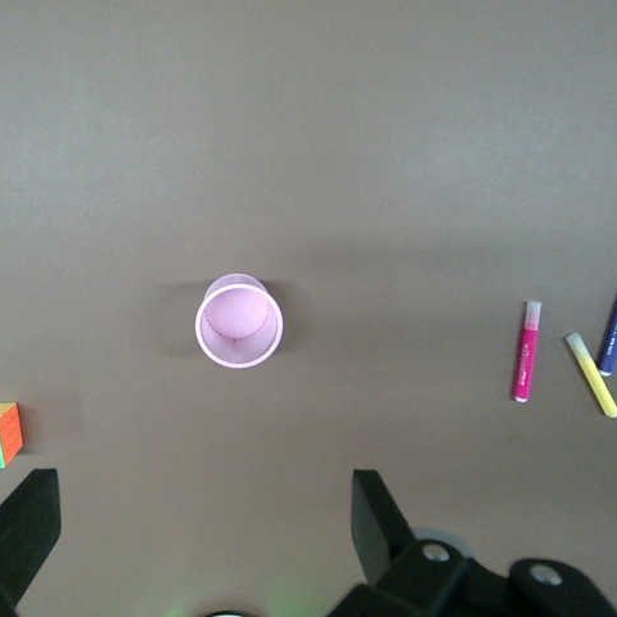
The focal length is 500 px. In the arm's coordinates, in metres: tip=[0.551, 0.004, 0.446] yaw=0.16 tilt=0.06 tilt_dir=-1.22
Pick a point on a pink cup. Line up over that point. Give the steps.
Pink cup: at (238, 315)
Spot straight below the gripper: (225, 312)
Offset right in the picture ≈ 0.015 m
Offset up in the picture ≈ -0.005 m
Picture right, in the arm's axes = (cos(yaw), sin(yaw)) = (cos(0.16), sin(0.16)) = (0.987, 0.159)
Picture up, in the arm's axes = (-sin(yaw), cos(yaw)) = (-0.159, 0.987)
Move = offset right × picture right + offset up × picture up = 0.015 × (0.987, 0.159) + (-0.005) × (-0.159, 0.987) = (0.016, -0.003) m
Target = tip + move = (0.551, 0.004) + (0.016, -0.003) = (0.567, 0.001) m
Distance to move = √(0.016² + (-0.003)²) = 0.016 m
Lined up before the move (within 0.02 m)? 0.016 < 0.02, so yes
